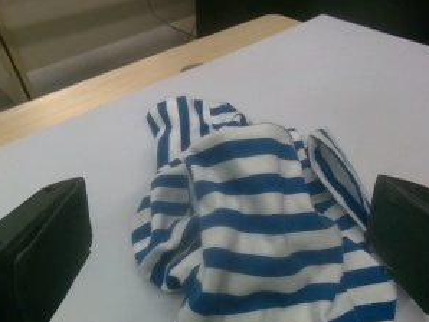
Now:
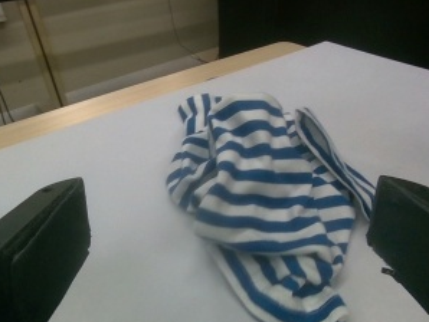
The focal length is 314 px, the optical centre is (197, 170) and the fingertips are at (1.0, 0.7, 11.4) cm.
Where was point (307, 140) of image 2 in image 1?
[324, 177]
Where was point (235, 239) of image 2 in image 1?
out of view
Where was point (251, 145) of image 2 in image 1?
[253, 213]
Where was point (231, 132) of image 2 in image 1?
[221, 191]
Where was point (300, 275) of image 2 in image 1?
out of view
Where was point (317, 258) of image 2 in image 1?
out of view
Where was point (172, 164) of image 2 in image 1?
[138, 214]
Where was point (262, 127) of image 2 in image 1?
[271, 184]
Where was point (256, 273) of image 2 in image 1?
out of view
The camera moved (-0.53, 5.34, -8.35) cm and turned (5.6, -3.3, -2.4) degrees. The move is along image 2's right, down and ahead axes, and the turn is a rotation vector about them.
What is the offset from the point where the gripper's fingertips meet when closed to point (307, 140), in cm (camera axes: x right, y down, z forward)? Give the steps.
Match in image 1: (324, 177)
Lens distortion: small
With the camera's turn undone = (324, 177) rotated by (-5.6, 3.3, 2.4) degrees = (346, 214)
Parallax in y = 214 - 140 = 74 px
Pixels from centre = 214 - 170 = 44 px
Depth = (focal length * move down - pixels from centre * move ahead) / parallax = (314 * 5.34 - 44 * (-8.35)) / 74 = (1676.76 - (-367.4)) / 74 = 2044.16 / 74 = 27.6 cm
Right of the camera = (x - centre x) * depth / focal length = (307 - 197) * 27.6 / 314 = 9.7 cm
Down from the camera = (y - centre y) * depth / focal length = (140 - 170) * 27.6 / 314 = -2.6 cm
Offset = (right, down, depth) - fingertips = (9.7, -2.6, 27.6) - (1.0, 0.7, 11.4) = (8.7, -3.3, 16.2) cm
Is that point where the fingertips would close? no
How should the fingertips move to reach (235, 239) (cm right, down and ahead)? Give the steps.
Match in image 1: out of view, so can't triangulate
Depth by eye ≈ 20.4 cm
Right of the camera = (x - centre x) * depth / focal length = (235 - 197) * 20.4 / 314 = 2.5 cm
Down from the camera = (y - centre y) * depth / focal length = (239 - 170) * 20.4 / 314 = 4.5 cm
Offset = (right, down, depth) - fingertips = (2.5, 4.5, 20.4) - (1.0, 0.7, 11.4) = (1.5, 3.8, 9.0) cm
Is that point where the fingertips would close? no
